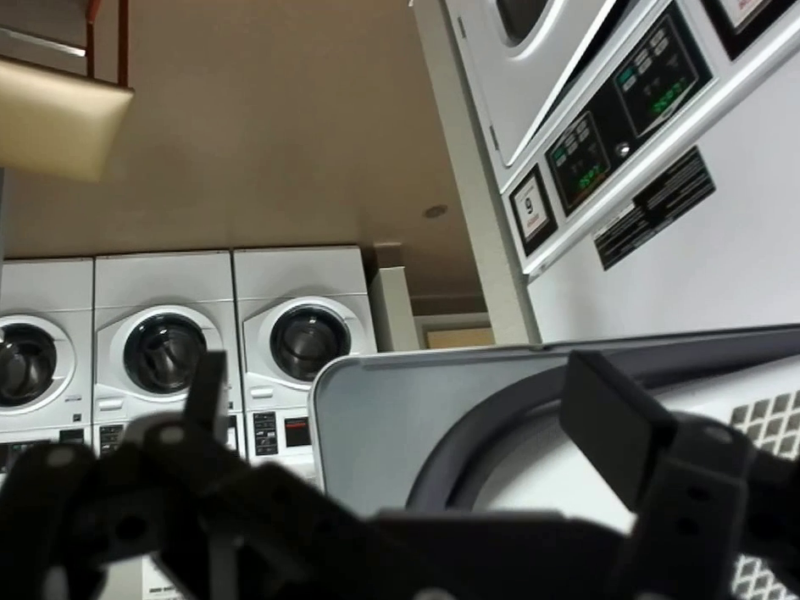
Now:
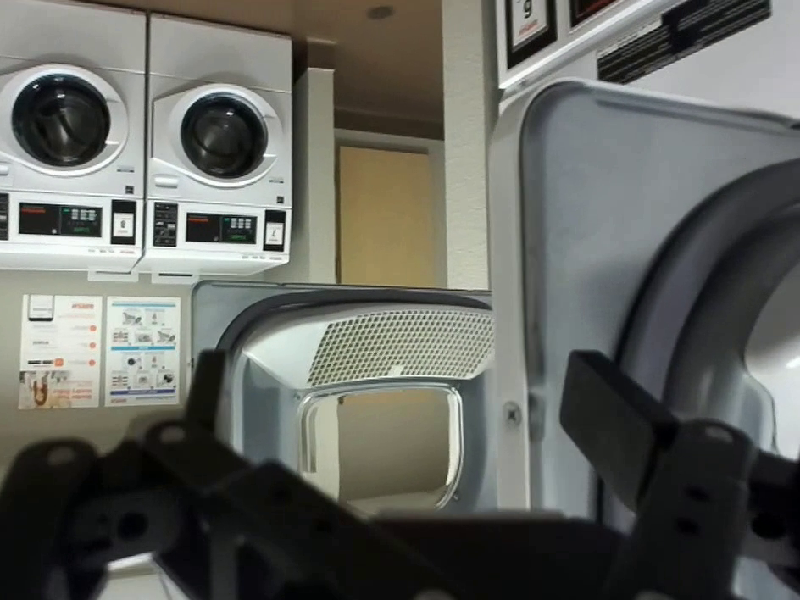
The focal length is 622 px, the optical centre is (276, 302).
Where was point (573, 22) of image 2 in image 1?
[566, 212]
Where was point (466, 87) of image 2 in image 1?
[498, 276]
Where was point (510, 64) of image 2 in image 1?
[527, 253]
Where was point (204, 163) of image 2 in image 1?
[297, 370]
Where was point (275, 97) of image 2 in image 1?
[352, 300]
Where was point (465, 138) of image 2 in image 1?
[509, 320]
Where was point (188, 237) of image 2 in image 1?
[288, 443]
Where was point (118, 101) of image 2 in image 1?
[212, 327]
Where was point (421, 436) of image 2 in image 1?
out of view
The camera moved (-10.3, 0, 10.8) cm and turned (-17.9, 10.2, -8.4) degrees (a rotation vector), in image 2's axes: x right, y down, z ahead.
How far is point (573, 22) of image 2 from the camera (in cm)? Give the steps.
Match in image 1: (566, 212)
Lens distortion: small
Without the rotation = (566, 212) rotated by (17.9, -10.2, 8.4) degrees = (483, 50)
Shift in x = 483 - 573 = -90 px
Pixels from centre = 483 - 276 = 207 px
Depth = (focal length * move right - pixels from centre * move ahead) / shift = (622 * (-10.3) - 207 * 10.8) / (-90) = (-6406.6 - 2235.6) / (-90) = -8642.2 / (-90) = 96.0 cm
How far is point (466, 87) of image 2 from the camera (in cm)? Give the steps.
Match in image 1: (498, 276)
Lens distortion: small
Without the rotation = (498, 276) rotated by (17.9, -10.2, 8.4) degrees = (403, 104)
Shift in x = 403 - 466 = -63 px
Pixels from centre = 403 - 276 = 127 px
Depth = (focal length * move right - pixels from centre * move ahead) / shift = (622 * (-10.3) - 127 * 10.8) / (-63) = (-6406.6 - 1371.6) / (-63) = -7778.2 / (-63) = 123.5 cm
